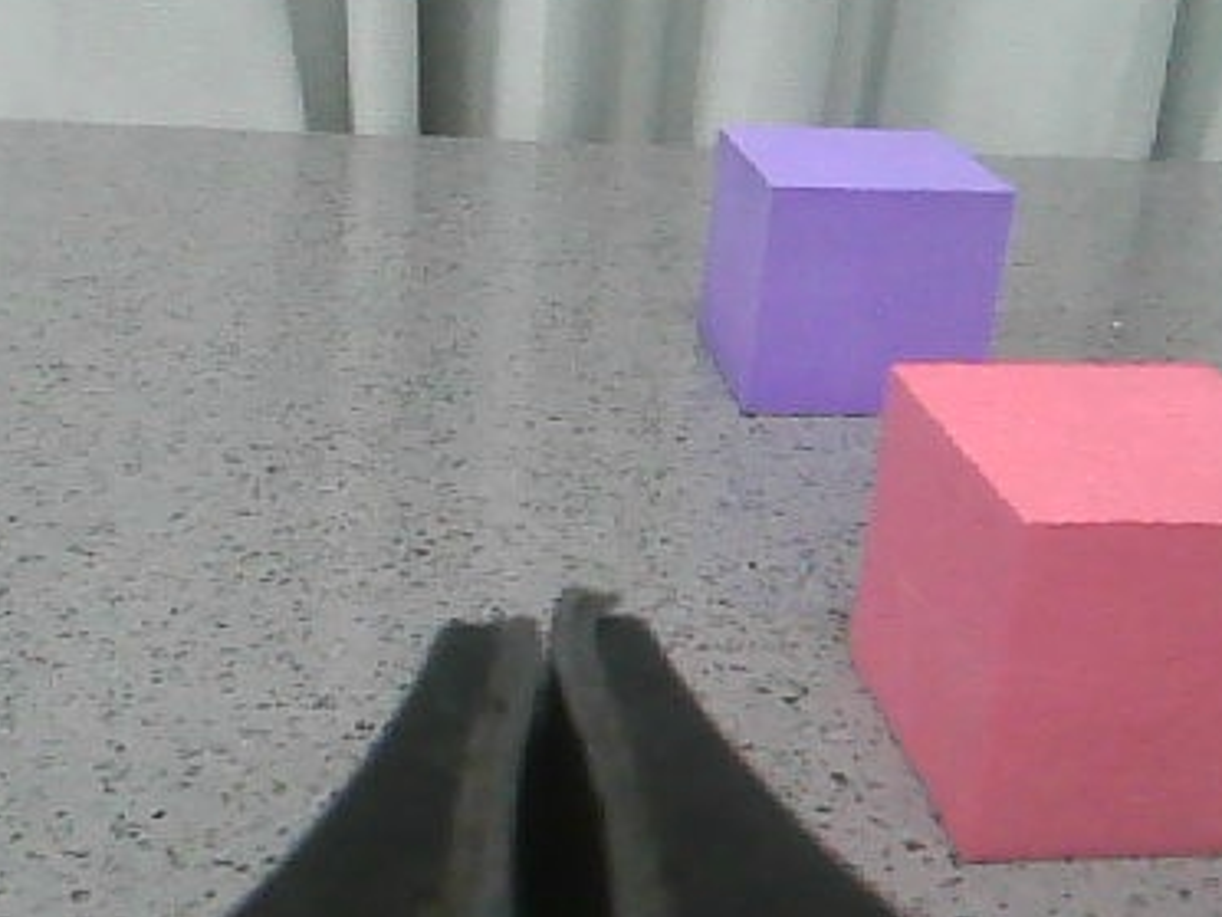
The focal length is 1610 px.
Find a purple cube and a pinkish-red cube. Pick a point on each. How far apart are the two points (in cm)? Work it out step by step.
Purple cube: at (852, 261), depth ≈ 39.0 cm
Pinkish-red cube: at (1121, 619), depth ≈ 23.6 cm
Gap in the image plane ≈ 6.1 cm
Depth gap = 39.0 − 23.6 = 15.4 cm
Straight-line distance = √(gap in the image plane² + depth gap²) = √(6.1² + 15.4²) = 16.6 cm
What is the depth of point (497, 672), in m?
0.109
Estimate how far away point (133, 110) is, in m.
0.640
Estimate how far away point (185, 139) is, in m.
0.618
